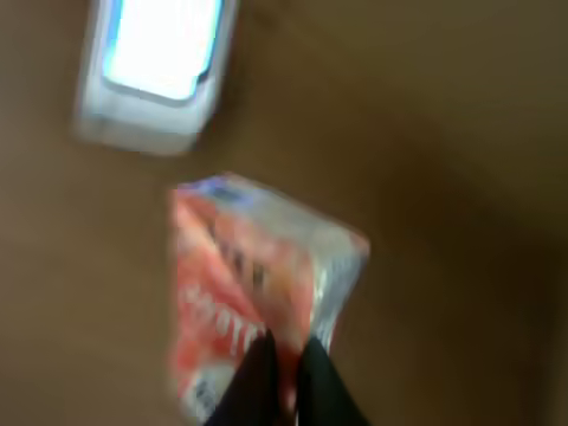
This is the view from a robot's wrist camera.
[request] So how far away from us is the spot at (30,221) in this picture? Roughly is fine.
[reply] Roughly 12 in.
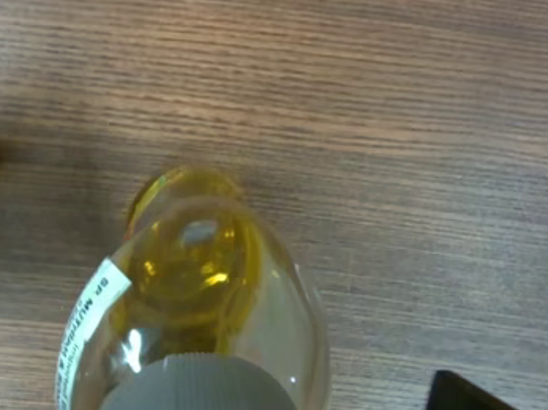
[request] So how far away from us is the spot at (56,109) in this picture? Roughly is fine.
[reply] Roughly 7 in.
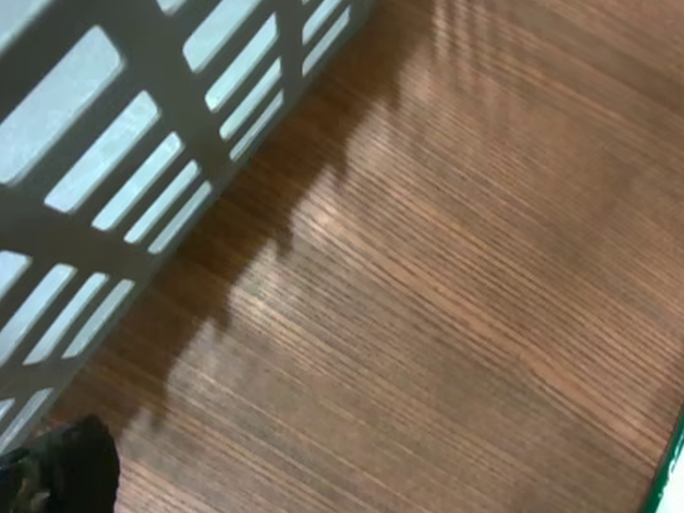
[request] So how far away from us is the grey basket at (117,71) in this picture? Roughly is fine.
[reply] Roughly 4 in.
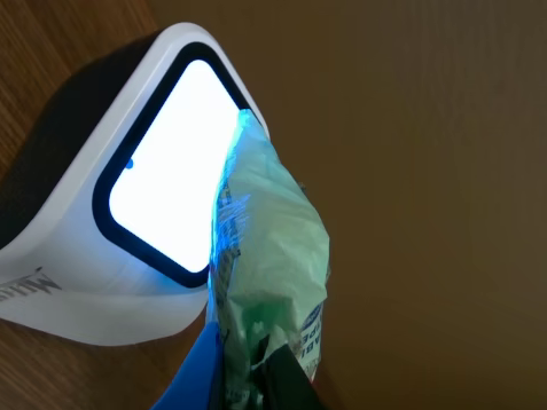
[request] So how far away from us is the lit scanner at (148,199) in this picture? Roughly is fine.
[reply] Roughly 5 in.
